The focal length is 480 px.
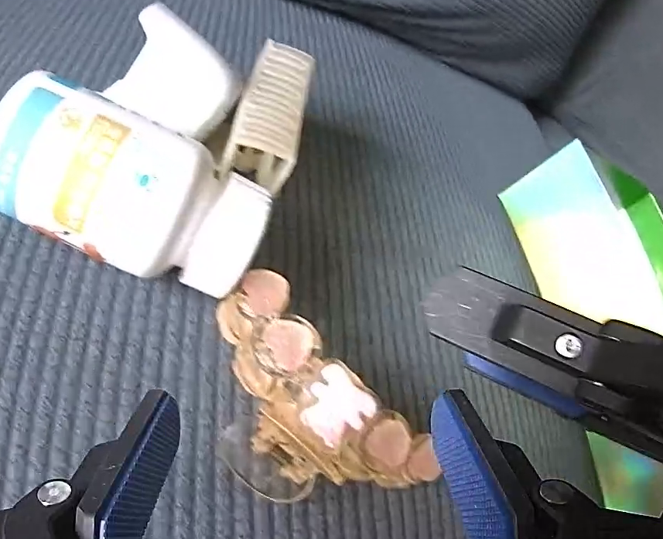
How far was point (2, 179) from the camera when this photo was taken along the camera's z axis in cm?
11.7

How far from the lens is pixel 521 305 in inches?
4.10

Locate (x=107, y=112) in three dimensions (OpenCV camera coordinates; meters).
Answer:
(-0.069, -0.049, 0.131)

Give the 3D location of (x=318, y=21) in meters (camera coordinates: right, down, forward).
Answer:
(-0.008, -0.196, 0.341)

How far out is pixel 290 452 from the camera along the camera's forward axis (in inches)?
5.65

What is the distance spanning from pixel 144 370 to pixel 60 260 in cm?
5.1

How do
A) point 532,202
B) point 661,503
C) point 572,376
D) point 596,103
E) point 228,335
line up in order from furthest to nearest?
point 596,103
point 532,202
point 661,503
point 228,335
point 572,376

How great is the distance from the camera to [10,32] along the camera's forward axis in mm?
188

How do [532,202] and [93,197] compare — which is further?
[532,202]

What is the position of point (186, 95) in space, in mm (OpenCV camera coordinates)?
(-57, -70, 177)

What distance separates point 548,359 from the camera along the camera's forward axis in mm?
97

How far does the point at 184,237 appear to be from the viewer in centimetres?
14.1

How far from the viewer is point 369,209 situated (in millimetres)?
248

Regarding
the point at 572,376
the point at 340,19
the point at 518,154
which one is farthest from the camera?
the point at 518,154

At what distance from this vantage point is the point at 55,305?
0.143 m

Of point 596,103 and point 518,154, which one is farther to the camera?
point 596,103

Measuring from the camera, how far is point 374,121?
0.973 ft

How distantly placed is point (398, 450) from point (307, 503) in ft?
0.128

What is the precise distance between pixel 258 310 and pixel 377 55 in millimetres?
281

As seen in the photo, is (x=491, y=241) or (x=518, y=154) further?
(x=518, y=154)

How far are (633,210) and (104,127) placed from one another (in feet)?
1.476

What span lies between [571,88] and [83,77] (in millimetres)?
549

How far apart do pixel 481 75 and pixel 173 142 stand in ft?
1.287
